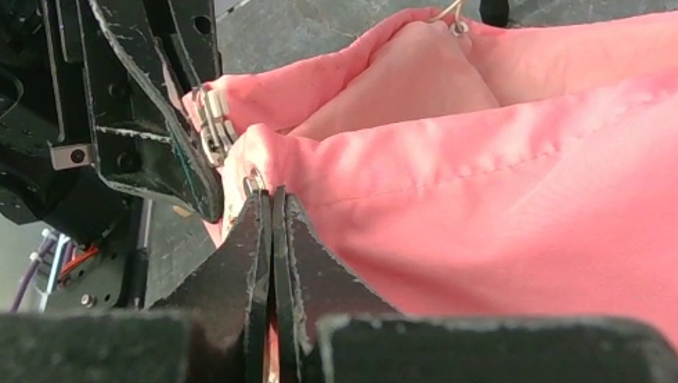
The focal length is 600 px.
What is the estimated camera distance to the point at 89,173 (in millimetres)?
474

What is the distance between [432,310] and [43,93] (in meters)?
0.272

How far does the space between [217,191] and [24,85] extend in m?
0.199

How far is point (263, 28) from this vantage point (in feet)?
1.899

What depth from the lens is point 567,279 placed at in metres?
0.172

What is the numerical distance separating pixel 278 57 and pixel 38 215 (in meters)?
0.243

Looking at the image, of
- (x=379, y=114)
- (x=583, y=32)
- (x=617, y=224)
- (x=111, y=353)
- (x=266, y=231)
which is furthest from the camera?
(x=583, y=32)

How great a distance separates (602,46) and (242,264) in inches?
10.81

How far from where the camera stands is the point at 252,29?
58.8cm

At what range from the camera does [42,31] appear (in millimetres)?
304

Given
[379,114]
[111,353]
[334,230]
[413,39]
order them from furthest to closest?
[413,39], [379,114], [334,230], [111,353]

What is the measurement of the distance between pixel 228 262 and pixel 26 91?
28.3 cm

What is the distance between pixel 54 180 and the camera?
0.446 m

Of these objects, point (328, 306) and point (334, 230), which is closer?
point (328, 306)

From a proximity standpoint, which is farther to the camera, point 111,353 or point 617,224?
point 617,224

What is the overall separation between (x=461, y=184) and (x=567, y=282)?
0.129 feet

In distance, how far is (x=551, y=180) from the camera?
0.173m

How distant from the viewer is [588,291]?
0.173 m

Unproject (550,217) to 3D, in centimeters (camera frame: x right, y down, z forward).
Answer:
(5.7, 0.7, 17.1)

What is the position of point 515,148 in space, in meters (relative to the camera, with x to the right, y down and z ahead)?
(0.049, -0.012, 0.174)

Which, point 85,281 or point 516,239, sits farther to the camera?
point 85,281

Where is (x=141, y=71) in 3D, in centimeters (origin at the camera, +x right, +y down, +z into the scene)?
(-7.2, -4.3, 20.8)

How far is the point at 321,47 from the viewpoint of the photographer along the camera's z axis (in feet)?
1.658
